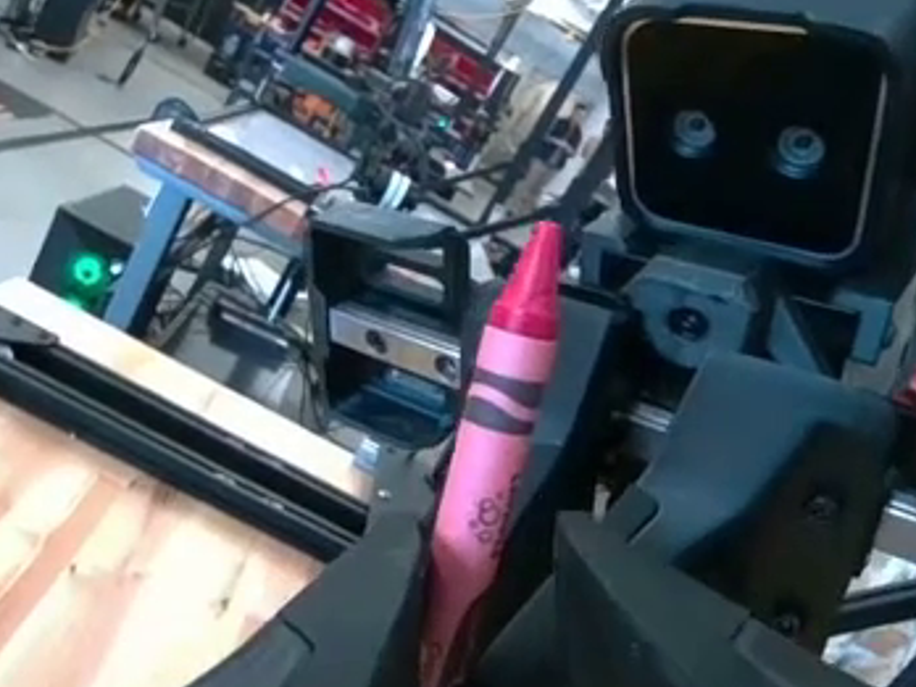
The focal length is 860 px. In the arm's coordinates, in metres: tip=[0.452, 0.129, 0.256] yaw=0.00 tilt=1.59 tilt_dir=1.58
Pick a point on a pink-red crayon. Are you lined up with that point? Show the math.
Pink-red crayon: pixel (522, 332)
Where the gripper would land if it went straight down: (486, 573)
Offset right in the picture ~ -0.013 m (measured parallel to the ground, though from here the point appears right of the landing spot)
Offset up in the picture ~ -0.005 m (measured parallel to the ground, though from here the point appears above the landing spot)
Picture right, in the arm's axes = (cos(yaw), sin(yaw)) = (cos(0.00), sin(0.00)) = (1.000, 0.000)
Picture up, in the arm's axes = (-sin(yaw), cos(yaw)) = (0.000, 1.000)
Move = offset right * picture right + offset up * picture up = -0.013 * (1.000, 0.000) + (-0.005) * (0.000, 1.000) = (-0.013, -0.005) m
Target = tip + move = (0.452, 0.129) + (-0.013, -0.005) = (0.439, 0.124) m
Distance to move = sqrt((-0.013)**2 + (-0.005)**2) = 0.014 m
Lined up (within 0.02 m)? 0.014 < 0.02, so yes
